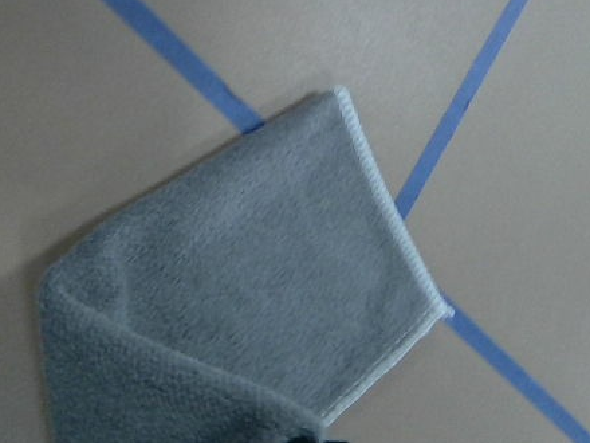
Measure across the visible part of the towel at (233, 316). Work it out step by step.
True size ≈ 16.1 cm
Endpoints: (53, 420), (400, 220)
Apparent size = √((400 − 53)² + (420 − 220)²) = 401 px
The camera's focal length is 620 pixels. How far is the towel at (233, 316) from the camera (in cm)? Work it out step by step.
Distance from the camera = focal length × true size / apparent size = 620 × 16.1 / 401 = 24.9 cm
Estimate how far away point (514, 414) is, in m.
0.317
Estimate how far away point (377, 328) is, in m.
0.274
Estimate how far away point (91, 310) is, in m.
0.210
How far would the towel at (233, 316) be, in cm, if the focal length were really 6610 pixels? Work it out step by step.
Distance from the camera = focal length × true size / apparent size = 6610 × 16.1 / 401 = 265.4 cm
